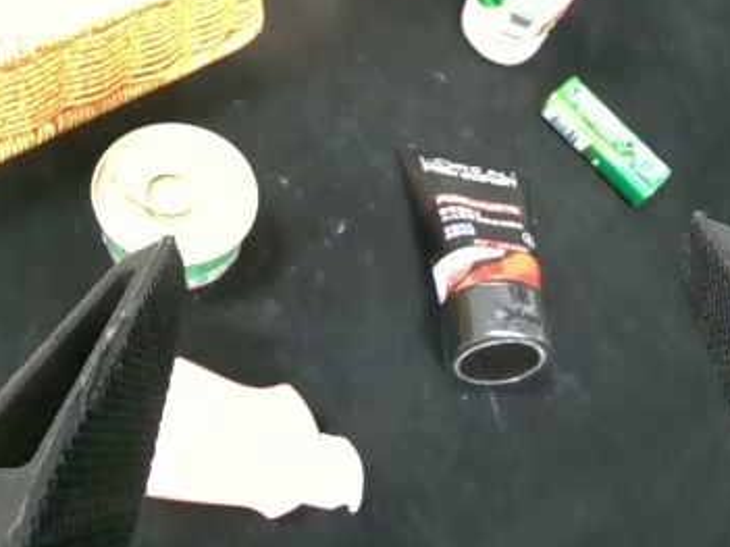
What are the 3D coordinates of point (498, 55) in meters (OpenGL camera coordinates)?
(0.080, 0.131, -0.400)

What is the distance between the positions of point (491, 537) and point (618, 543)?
64mm

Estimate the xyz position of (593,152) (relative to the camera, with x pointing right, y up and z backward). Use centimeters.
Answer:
(13.3, 7.0, -38.6)

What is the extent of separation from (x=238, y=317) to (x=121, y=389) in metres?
0.209

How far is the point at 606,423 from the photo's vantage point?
1.083 feet

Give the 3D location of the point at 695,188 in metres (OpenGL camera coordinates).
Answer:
(0.206, 0.053, -0.413)

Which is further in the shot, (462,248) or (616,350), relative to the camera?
(616,350)

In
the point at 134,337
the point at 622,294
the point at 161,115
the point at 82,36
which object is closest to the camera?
the point at 134,337

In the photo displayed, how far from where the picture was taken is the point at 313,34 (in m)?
0.375

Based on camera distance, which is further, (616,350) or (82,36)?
(616,350)

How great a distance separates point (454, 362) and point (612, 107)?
0.223 metres

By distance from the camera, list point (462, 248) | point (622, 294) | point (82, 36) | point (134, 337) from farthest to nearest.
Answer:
point (622, 294) > point (462, 248) > point (82, 36) > point (134, 337)

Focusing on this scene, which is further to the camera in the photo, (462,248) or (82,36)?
(462,248)

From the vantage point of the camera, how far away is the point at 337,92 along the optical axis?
364 millimetres

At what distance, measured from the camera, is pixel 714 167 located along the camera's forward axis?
1.395ft

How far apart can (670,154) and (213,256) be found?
301 millimetres

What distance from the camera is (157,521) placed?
0.848 feet

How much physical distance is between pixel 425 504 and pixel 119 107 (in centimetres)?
23.3

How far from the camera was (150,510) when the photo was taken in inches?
10.23

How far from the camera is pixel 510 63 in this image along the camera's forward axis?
16.04 inches

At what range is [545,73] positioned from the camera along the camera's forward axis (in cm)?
41.5

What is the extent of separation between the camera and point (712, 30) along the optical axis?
1.569 feet

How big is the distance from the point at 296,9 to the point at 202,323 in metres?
0.193
